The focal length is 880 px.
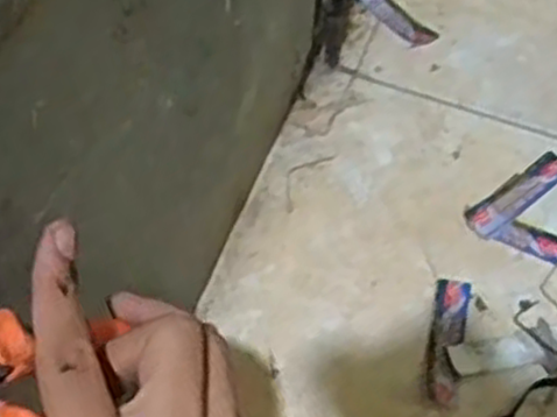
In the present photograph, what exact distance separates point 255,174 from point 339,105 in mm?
104

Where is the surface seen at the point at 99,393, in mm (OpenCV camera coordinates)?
(-62, 64, 305)

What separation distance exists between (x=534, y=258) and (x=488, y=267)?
34 millimetres

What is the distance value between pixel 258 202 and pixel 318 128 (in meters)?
0.09

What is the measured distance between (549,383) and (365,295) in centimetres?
13.6

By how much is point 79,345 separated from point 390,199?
0.40m

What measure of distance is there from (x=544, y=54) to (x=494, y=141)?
4.61 inches

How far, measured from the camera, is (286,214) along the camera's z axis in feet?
2.17

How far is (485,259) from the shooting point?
25.06 inches

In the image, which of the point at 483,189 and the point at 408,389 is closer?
the point at 408,389

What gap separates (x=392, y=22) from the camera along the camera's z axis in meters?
0.77

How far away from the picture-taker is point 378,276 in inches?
24.69

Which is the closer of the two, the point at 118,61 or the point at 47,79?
the point at 47,79

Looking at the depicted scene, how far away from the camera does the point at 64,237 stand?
12.63 inches

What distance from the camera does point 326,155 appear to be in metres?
0.69

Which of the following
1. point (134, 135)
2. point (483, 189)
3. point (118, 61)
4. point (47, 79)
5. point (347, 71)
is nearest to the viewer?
point (47, 79)

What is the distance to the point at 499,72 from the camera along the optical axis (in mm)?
745

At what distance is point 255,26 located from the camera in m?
0.52

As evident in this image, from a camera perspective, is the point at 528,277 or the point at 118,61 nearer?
the point at 118,61

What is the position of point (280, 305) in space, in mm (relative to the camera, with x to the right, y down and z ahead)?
(1, 68, 617)

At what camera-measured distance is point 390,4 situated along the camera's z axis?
2.563ft

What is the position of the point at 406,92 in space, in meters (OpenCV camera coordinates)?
(0.106, -0.096, 0.731)

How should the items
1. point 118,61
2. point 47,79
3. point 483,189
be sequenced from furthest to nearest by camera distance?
point 483,189 > point 118,61 > point 47,79
